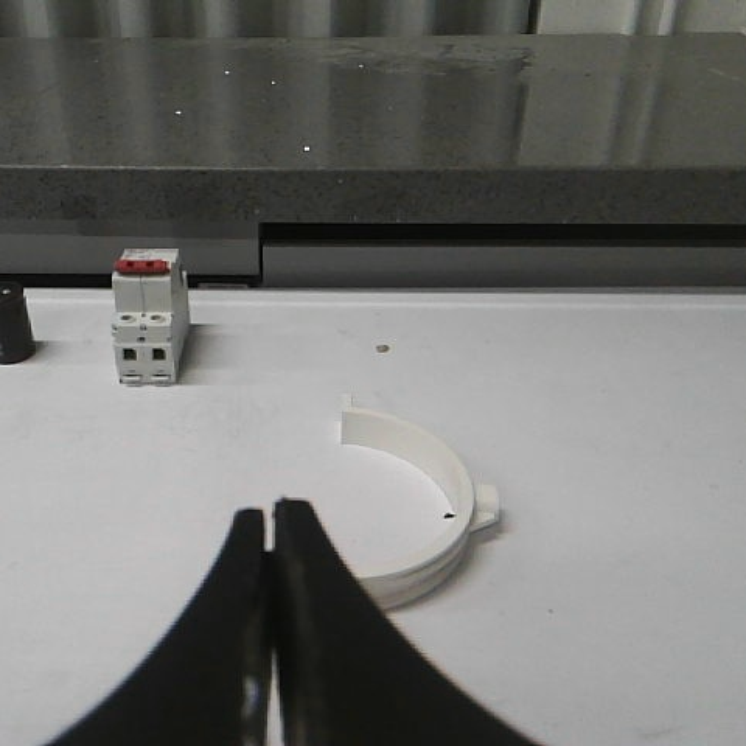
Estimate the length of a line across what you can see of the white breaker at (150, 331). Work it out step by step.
Actual span ≈ 8.2 cm
Opposite edges: (150, 249), (150, 383)
Apparent span = 383 - 249 = 134 px
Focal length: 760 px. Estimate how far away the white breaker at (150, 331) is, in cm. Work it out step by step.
Depth = focal length · actual span / apparent span = 760 · 8.2 / 134 = 46.5 cm
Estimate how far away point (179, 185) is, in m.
0.53
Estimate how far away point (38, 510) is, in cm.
37.5
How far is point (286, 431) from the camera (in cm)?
42.8
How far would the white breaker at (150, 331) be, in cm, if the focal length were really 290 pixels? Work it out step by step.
Depth = focal length · actual span / apparent span = 290 · 8.2 / 134 = 17.7 cm
